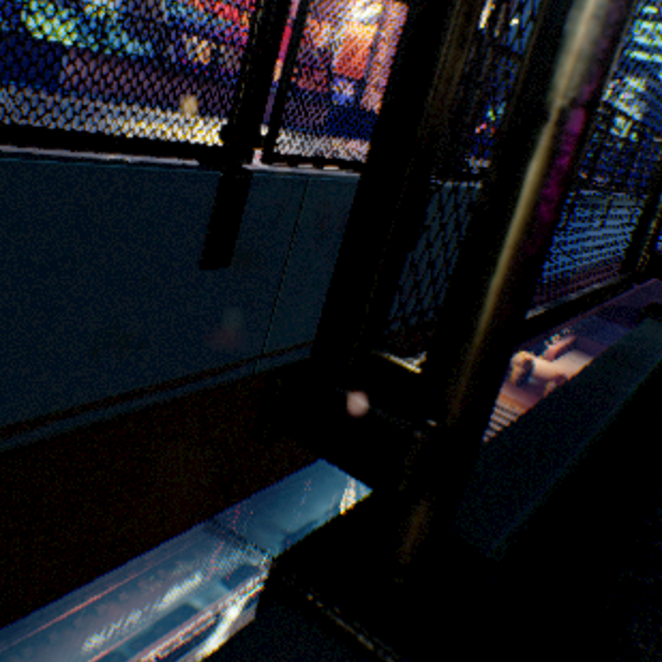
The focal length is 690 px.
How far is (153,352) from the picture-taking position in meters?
3.73

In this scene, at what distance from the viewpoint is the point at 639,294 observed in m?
26.7

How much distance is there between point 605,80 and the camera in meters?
0.68

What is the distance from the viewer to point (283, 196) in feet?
13.6

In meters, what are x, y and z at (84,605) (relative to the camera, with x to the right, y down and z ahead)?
(-8.91, 9.58, 25.34)

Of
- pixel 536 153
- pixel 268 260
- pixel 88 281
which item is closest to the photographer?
pixel 536 153

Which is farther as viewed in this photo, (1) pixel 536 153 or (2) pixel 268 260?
(2) pixel 268 260

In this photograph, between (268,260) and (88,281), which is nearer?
(88,281)

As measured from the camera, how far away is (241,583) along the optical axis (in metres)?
27.4

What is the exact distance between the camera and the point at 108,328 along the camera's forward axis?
3.37 meters

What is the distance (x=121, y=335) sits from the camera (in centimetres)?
346

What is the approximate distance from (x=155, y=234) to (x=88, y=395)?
88 centimetres

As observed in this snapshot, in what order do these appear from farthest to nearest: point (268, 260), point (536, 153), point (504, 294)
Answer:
point (268, 260)
point (504, 294)
point (536, 153)

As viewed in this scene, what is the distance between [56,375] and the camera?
10.5 ft

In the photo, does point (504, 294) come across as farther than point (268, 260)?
No

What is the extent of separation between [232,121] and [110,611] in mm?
25952

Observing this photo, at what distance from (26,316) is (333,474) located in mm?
36857

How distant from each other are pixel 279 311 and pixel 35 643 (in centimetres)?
2361

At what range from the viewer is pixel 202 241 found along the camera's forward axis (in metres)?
3.68

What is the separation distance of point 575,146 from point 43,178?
248cm

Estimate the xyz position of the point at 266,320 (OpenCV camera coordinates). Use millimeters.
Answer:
(-442, -97, 4561)

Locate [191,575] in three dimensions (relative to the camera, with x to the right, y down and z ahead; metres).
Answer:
(-5.74, 9.54, 28.74)

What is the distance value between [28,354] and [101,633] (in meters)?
25.0
